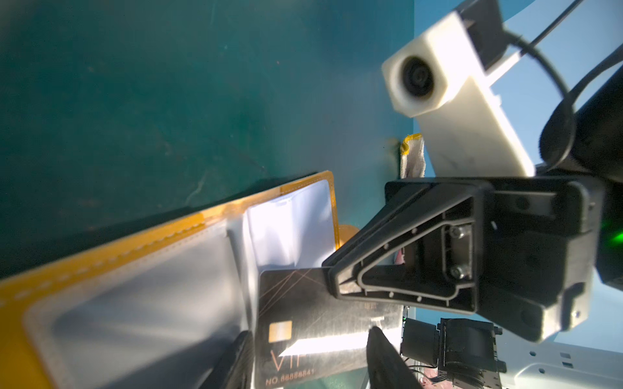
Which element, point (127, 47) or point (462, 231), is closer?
point (127, 47)

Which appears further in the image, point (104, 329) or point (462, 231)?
point (462, 231)

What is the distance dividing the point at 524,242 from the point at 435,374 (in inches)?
13.65

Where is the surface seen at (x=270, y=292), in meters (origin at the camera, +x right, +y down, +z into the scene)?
(-0.017, 0.034, 0.103)

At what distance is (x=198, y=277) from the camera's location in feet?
0.259

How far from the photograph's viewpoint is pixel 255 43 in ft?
0.327

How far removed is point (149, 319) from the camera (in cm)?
6.7

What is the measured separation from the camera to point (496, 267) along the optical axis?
0.109 metres

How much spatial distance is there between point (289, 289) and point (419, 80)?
113mm

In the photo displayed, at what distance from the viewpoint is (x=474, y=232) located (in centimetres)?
10.3

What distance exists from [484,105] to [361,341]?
0.396ft

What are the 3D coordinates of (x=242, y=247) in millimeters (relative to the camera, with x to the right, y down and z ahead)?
(-27, 13, 93)

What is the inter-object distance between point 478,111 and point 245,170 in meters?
0.109

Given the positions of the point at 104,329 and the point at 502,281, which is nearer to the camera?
the point at 104,329

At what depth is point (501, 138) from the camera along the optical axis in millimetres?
101

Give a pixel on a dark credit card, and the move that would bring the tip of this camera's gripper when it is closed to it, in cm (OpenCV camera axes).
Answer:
(320, 320), offset (0.8, -0.1, 1.7)

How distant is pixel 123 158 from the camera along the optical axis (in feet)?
0.200

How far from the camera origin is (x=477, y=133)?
0.106 metres
